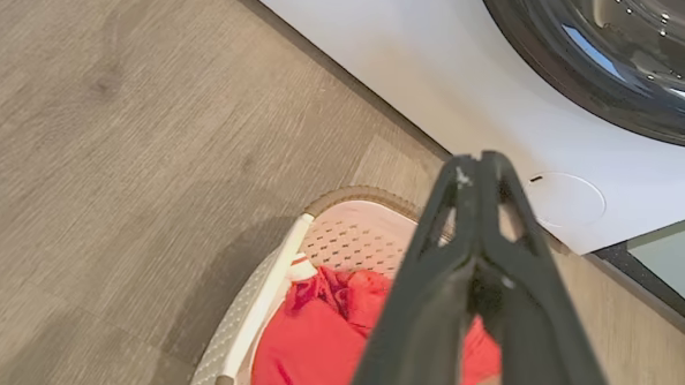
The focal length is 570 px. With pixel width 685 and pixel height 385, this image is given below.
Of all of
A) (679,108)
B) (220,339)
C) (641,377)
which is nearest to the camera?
(220,339)

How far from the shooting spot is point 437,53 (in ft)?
1.89

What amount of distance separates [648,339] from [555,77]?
558mm

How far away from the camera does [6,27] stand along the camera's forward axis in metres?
0.53

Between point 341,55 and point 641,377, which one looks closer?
point 341,55

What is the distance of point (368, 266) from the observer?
0.55 meters

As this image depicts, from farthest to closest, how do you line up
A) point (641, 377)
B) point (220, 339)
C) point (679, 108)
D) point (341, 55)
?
point (641, 377) > point (341, 55) > point (679, 108) > point (220, 339)

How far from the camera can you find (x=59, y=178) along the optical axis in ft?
1.67

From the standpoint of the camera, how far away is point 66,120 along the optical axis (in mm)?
526

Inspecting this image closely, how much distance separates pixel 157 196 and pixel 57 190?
0.07m

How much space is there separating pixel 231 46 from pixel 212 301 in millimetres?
260

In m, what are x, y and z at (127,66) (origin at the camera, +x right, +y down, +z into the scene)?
(-0.192, -0.118, 0.567)

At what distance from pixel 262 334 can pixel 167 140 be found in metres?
0.20

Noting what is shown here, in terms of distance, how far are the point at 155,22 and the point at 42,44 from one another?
0.326ft

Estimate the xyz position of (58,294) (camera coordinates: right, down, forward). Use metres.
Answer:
(-0.199, 0.070, 0.483)

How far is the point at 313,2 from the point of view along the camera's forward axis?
0.60 meters

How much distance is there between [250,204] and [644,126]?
0.38 meters

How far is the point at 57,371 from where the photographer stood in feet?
1.54

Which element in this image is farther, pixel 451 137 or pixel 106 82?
pixel 451 137

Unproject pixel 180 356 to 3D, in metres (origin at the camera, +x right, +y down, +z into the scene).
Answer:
(-0.120, 0.124, 0.509)

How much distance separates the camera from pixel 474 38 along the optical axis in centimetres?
54.0

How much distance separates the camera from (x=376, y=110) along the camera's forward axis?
69.8 cm

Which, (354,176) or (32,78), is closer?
(32,78)
